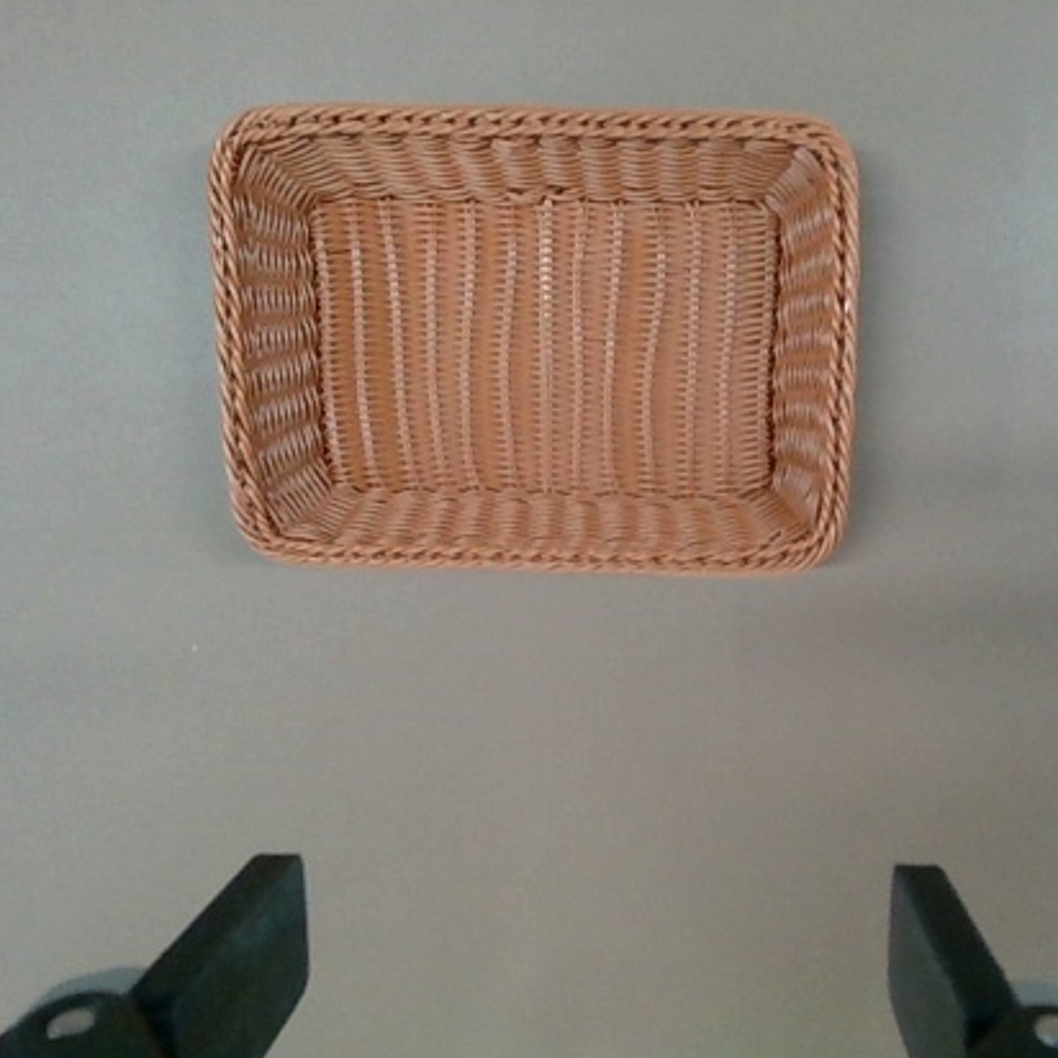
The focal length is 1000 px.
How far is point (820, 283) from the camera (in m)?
0.547
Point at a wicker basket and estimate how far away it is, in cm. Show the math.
Location: (548, 340)
Endpoints: (218, 331), (855, 346)
Apparent span = sqrt((855 - 218)^2 + (346 - 331)^2) = 637 px
Real span: about 34.7 cm
Depth = focal length * real span / apparent span = 1000 * 34.7 / 637 = 54.5 cm
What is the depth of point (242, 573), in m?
0.627
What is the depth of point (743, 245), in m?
0.585
